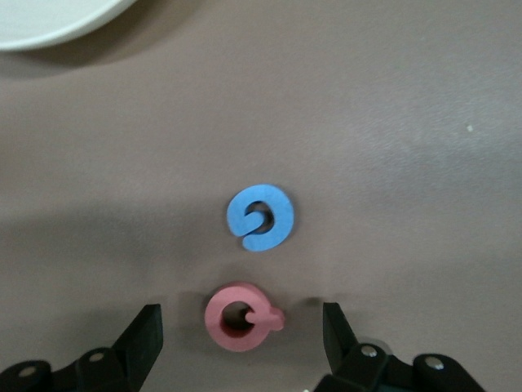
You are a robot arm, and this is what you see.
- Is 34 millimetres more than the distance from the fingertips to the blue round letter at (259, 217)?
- no
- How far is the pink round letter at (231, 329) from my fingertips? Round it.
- 1 centimetre
